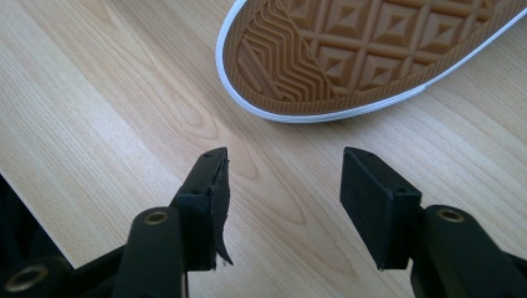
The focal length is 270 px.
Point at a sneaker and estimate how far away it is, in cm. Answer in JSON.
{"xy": [322, 60], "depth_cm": 13.6}
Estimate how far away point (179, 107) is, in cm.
17.9
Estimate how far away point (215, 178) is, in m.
0.08
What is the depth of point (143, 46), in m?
0.19
